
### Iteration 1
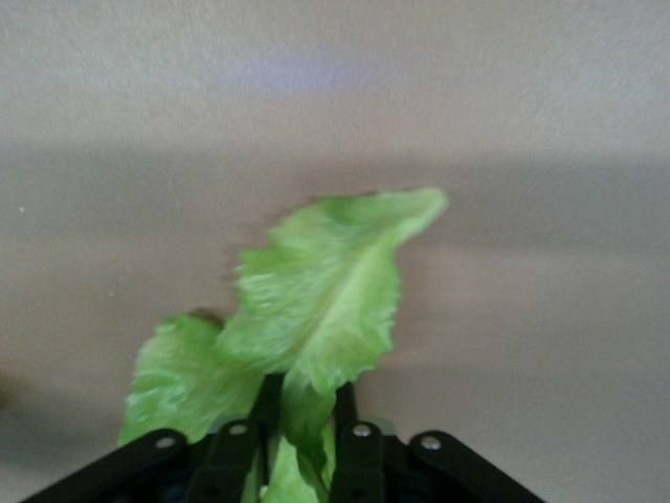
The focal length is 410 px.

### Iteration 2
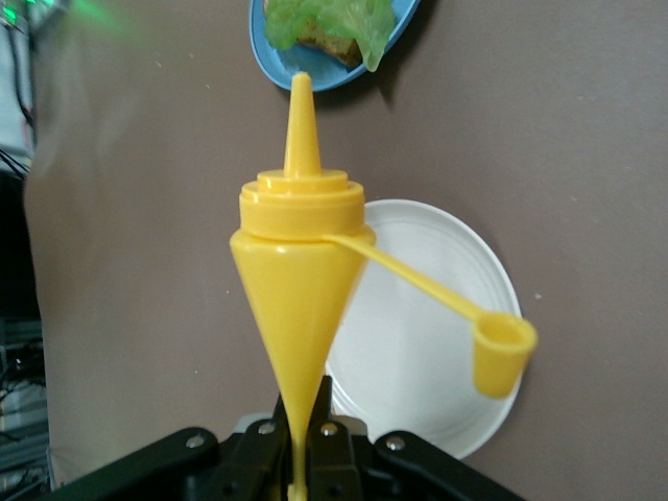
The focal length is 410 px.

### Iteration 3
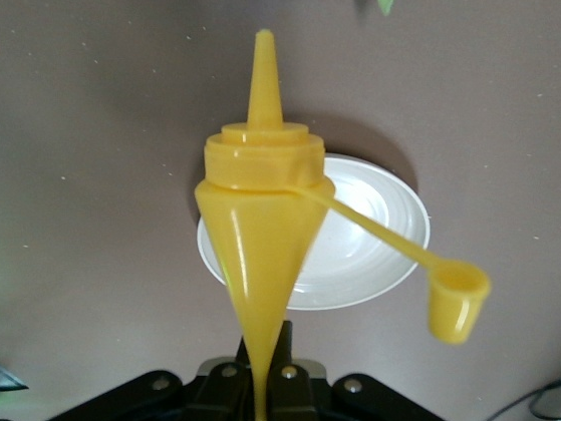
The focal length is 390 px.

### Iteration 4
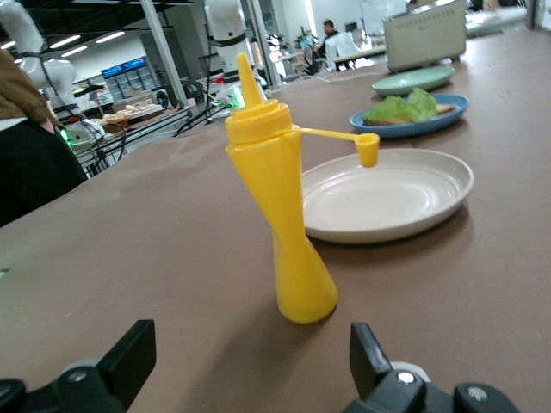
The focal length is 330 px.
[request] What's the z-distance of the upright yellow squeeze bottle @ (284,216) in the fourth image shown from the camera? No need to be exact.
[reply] Depth: 8 inches.
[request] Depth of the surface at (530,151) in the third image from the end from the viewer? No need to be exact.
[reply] 11 inches from the camera.
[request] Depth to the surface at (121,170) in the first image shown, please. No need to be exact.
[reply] Its depth is about 5 inches.
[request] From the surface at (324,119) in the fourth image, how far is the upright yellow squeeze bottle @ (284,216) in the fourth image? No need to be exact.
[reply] My estimate is 25 inches.
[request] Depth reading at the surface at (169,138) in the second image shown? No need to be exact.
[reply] I'd estimate 22 inches.
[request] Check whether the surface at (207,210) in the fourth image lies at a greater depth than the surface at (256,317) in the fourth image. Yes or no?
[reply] yes
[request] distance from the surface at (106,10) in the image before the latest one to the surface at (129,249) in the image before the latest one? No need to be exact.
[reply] Straight line: 9 inches.
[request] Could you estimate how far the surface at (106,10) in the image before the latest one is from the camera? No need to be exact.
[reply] It's roughly 9 inches from the lens.
